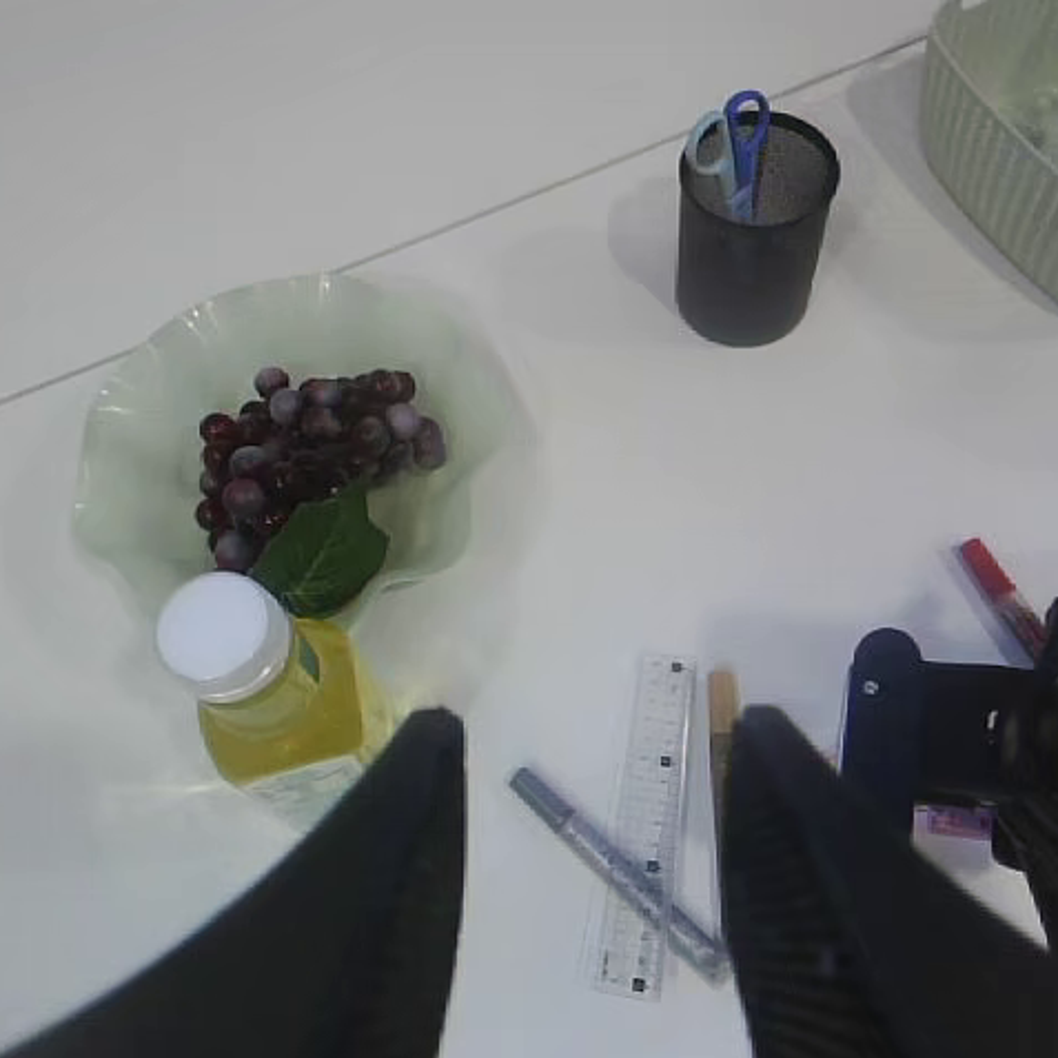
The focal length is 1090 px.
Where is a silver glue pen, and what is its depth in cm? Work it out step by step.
Position in the image: (606, 852)
Opposite edges: (515, 770), (726, 973)
Size in the image = sqrt((726 - 515)^2 + (973 - 770)^2) = 293 px
True size ≈ 13.0 cm
Distance = focal length * true size / size in the image = 1090 * 13.0 / 293 = 48.4 cm
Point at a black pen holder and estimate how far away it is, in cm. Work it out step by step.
Position in the image: (755, 234)
Opposite edges: (755, 345), (759, 159)
Size in the image = sqrt((759 - 755)^2 + (345 - 159)^2) = 186 px
True size ≈ 10.3 cm
Distance = focal length * true size / size in the image = 1090 * 10.3 / 186 = 60.4 cm
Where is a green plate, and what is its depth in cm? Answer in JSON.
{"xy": [131, 424], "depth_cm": 59.0}
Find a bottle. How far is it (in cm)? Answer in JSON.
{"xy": [265, 699], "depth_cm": 37.4}
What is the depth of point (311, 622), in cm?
43.6
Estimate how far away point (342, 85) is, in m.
0.76
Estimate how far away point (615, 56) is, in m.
0.76
